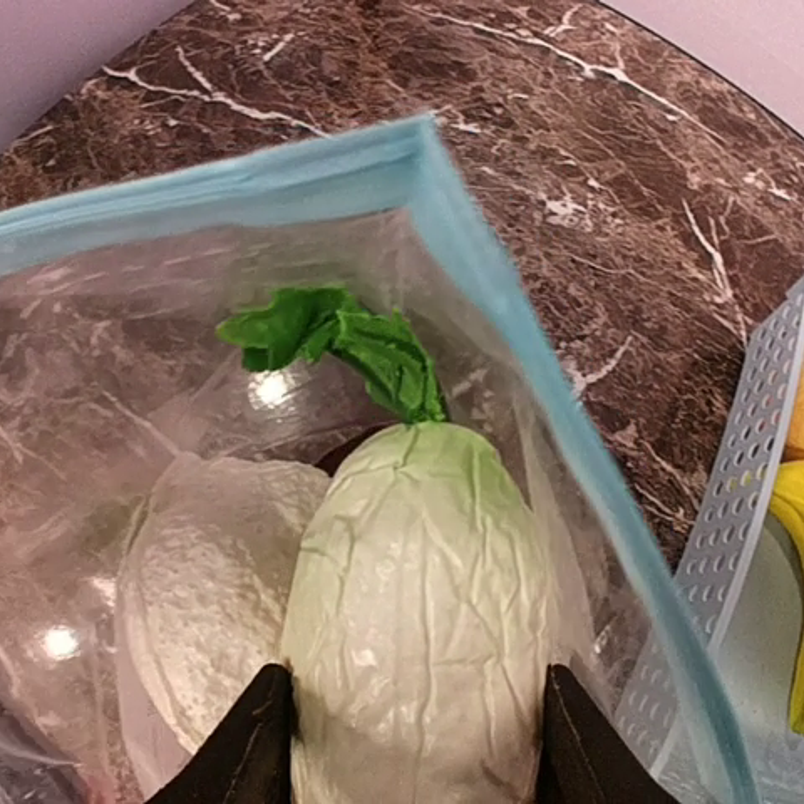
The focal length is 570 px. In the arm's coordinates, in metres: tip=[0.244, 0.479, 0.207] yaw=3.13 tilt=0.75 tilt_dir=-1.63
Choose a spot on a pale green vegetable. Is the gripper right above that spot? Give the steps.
Pale green vegetable: pixel (416, 640)
Where the gripper would land: (415, 694)
Error right in the image ≈ 0.000 m
Error up in the image ≈ 0.012 m
Image right, in the arm's axes = (cos(yaw), sin(yaw)) = (cos(3.13), sin(3.13)) = (-1.000, 0.012)
Image up, in the arm's axes = (-sin(yaw), cos(yaw)) = (-0.012, -1.000)
Move = error right × image right + error up × image up = 0.000 × (-1.000, 0.012) + 0.012 × (-0.012, -1.000) = (0.000, -0.012) m
New position = tip + move = (0.244, 0.479) + (0.000, -0.012) = (0.244, 0.467) m
Distance to move = √(0.000² + (-0.012)²) = 0.012 m
Lined up (within 0.02 m)? 0.012 < 0.02, so yes
